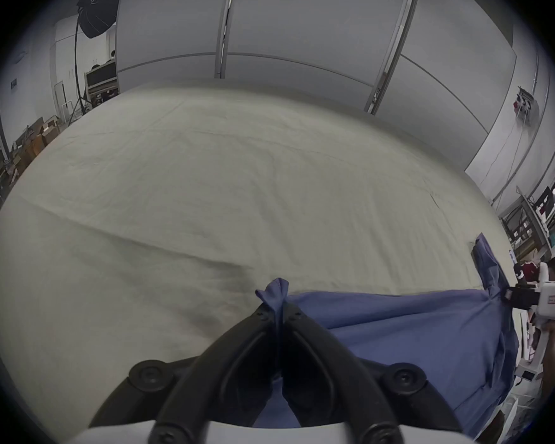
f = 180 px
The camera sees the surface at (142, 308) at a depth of 99 mm.
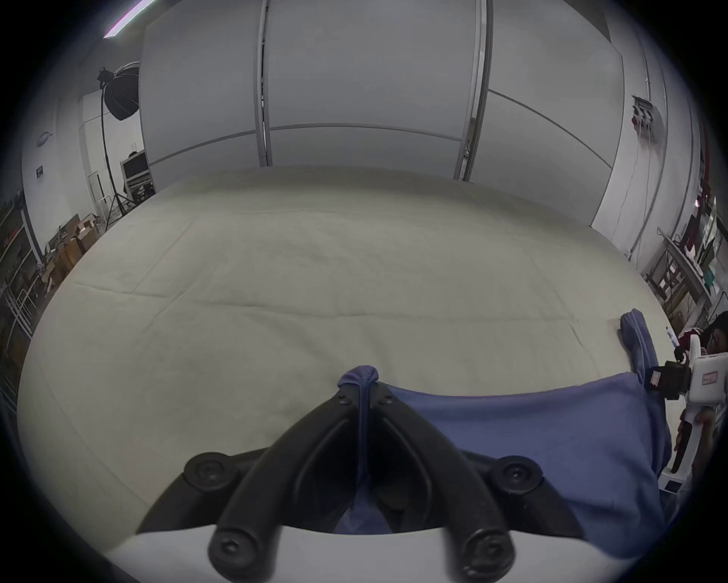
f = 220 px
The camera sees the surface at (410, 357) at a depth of 157 mm.
